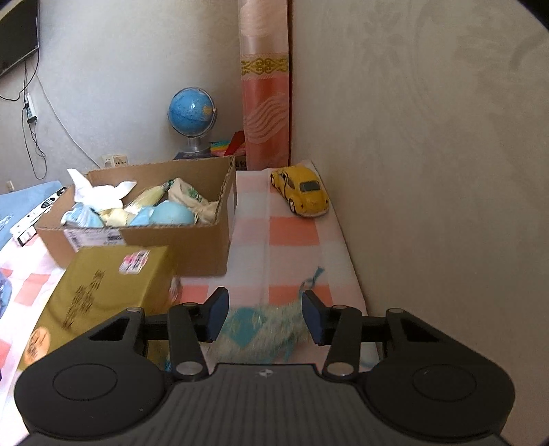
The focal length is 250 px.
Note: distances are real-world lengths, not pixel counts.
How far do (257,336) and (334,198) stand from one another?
8.69 inches

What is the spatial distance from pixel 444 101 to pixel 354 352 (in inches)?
4.98

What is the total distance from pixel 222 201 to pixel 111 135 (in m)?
1.281

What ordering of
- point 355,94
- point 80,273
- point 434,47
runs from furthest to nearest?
point 355,94 → point 80,273 → point 434,47

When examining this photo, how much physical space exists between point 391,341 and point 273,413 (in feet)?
0.151

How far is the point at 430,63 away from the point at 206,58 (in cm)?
114.3

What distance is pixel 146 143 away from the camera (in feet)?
3.798

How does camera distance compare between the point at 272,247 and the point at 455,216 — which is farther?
the point at 272,247

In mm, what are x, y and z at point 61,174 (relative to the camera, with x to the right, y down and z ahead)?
(-1290, -384, 1199)

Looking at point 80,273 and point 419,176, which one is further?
point 80,273

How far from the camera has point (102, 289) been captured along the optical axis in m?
0.149

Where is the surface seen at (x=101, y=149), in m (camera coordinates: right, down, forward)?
(-0.914, -0.473, 1.149)

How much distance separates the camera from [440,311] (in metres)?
0.110

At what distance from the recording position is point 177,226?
0.197 m

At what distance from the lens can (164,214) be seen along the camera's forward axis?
228mm

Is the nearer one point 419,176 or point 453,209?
point 453,209

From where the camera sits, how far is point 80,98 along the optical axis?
94.8cm

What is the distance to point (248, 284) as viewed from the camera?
232 millimetres

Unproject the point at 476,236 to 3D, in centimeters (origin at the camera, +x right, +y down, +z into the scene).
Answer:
(9.4, 0.1, 8.5)

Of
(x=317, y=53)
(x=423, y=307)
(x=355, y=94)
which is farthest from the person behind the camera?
(x=317, y=53)

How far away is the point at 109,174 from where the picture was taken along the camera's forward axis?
30.7 cm

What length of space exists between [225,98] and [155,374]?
1212 mm

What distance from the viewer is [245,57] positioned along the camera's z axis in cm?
61.2
